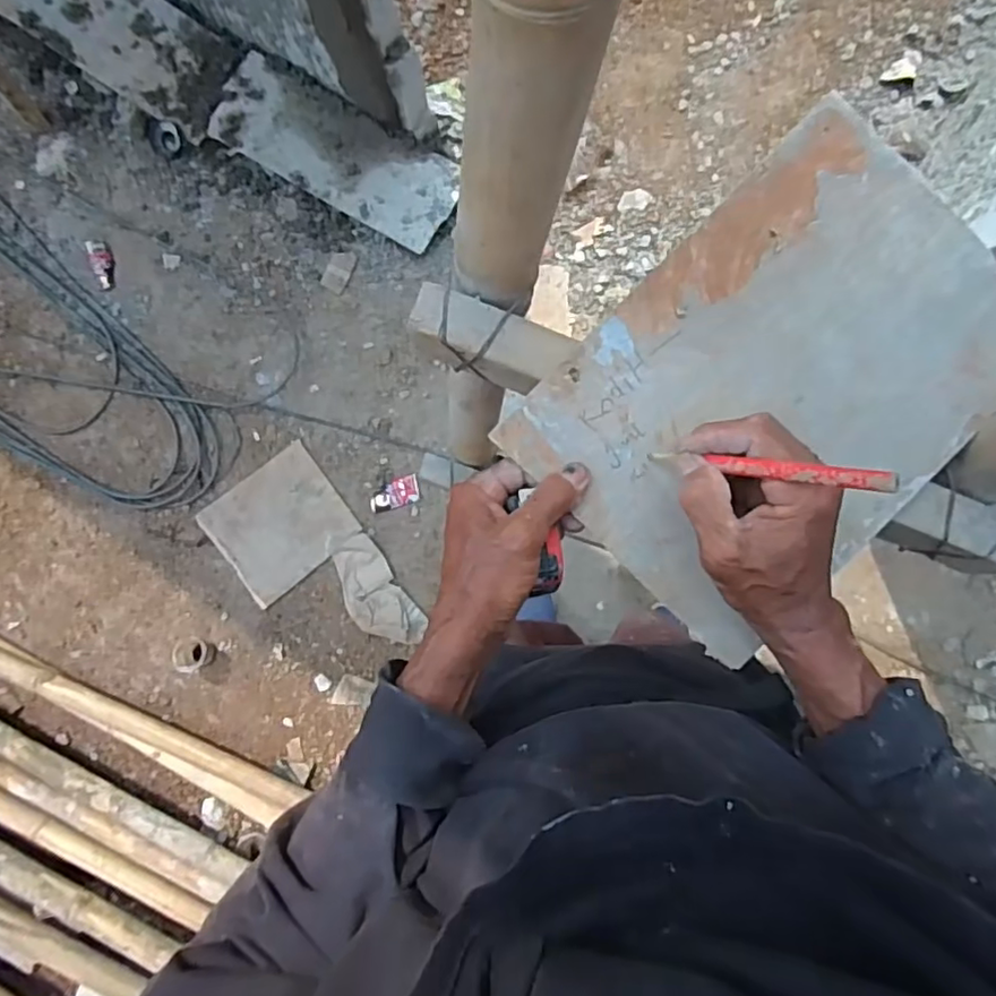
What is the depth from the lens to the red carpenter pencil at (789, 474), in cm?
38.8
